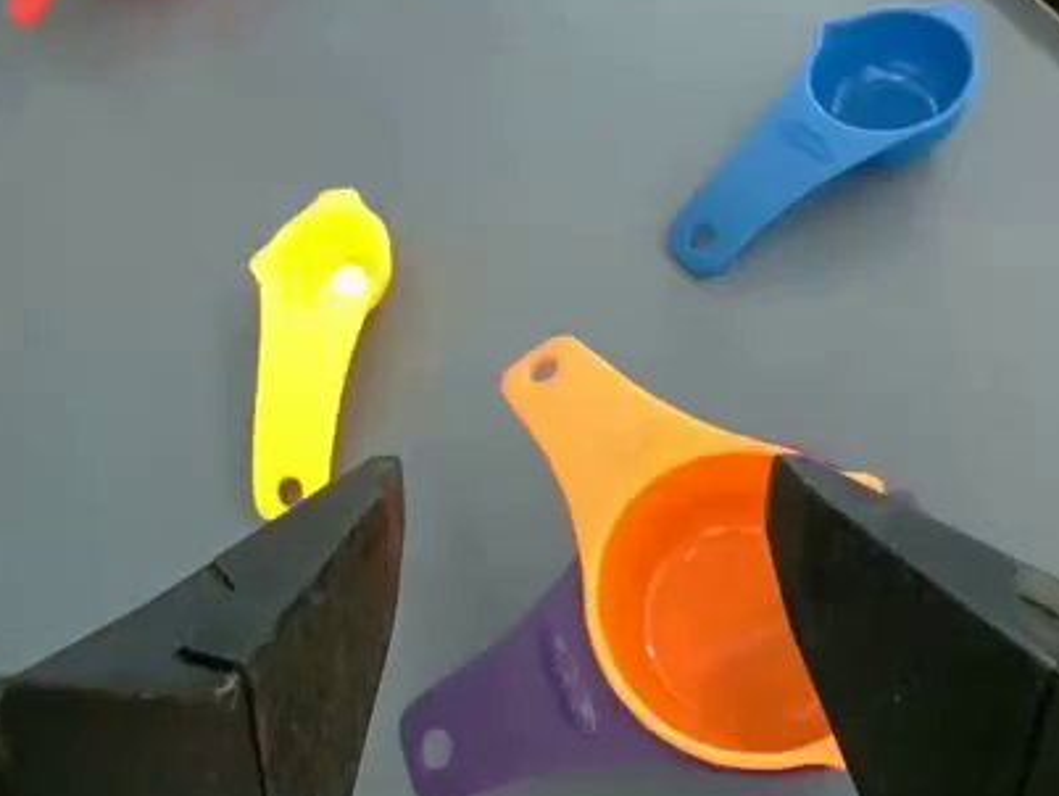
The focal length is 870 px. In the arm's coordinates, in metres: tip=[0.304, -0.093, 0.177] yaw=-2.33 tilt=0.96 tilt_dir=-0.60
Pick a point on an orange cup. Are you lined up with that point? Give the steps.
Orange cup: pixel (662, 478)
Spot straight below the gripper: (684, 716)
Gap right in the picture ≈ 0.000 m
Gap up in the picture ≈ 0.058 m
Picture right, in the arm's axes = (cos(yaw), sin(yaw)) = (cos(-2.33), sin(-2.33)) = (-0.688, -0.725)
Picture up, in the arm's axes = (-sin(yaw), cos(yaw)) = (0.725, -0.688)
Move = gap right × picture right + gap up × picture up = 0.000 × (-0.688, -0.725) + 0.058 × (0.725, -0.688) = (0.042, -0.040) m
Goal = tip + move = (0.304, -0.093) + (0.042, -0.040) = (0.346, -0.133) m
Length of the move = √(0.042² + (-0.040)²) = 0.058 m
Lined up (within 0.02 m)? 0.058 ≥ 0.02, so no
